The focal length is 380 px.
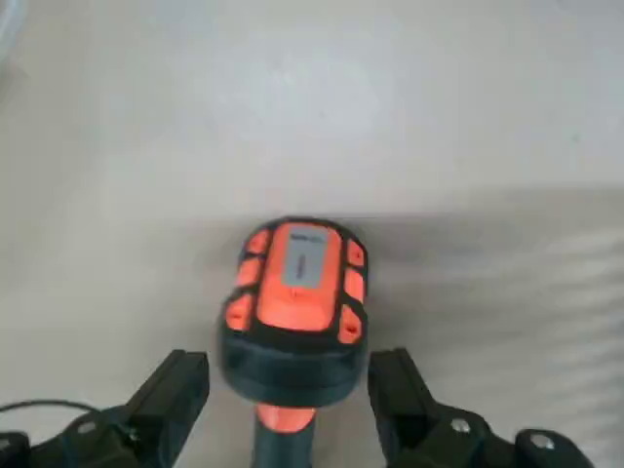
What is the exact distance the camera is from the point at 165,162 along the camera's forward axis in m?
0.229

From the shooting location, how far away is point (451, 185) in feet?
0.755

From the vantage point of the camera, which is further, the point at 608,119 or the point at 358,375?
the point at 608,119

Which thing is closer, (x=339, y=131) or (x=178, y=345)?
(x=339, y=131)

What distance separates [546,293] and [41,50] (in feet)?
1.125

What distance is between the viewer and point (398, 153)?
0.744ft

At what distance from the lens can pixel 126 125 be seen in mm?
225

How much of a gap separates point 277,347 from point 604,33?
0.248 meters

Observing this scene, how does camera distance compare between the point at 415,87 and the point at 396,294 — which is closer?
the point at 415,87

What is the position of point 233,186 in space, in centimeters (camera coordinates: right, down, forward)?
(-5.0, -3.2, 23.2)

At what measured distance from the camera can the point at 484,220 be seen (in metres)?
0.234

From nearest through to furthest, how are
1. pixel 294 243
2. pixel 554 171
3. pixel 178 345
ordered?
pixel 294 243 < pixel 554 171 < pixel 178 345

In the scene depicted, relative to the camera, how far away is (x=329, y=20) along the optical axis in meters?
0.213

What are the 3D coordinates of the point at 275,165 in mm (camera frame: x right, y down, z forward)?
(-24, -44, 229)

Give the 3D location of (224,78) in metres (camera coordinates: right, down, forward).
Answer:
(-0.053, -0.093, 0.219)

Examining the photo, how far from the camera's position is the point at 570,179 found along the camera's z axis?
229 mm

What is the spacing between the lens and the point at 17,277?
0.806 feet

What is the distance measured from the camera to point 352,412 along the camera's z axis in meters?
0.263

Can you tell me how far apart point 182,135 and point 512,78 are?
197mm

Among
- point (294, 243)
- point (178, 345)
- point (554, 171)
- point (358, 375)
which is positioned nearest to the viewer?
point (358, 375)

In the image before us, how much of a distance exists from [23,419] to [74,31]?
263 millimetres

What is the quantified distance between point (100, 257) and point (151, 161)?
72mm

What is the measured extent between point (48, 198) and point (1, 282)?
6.8cm
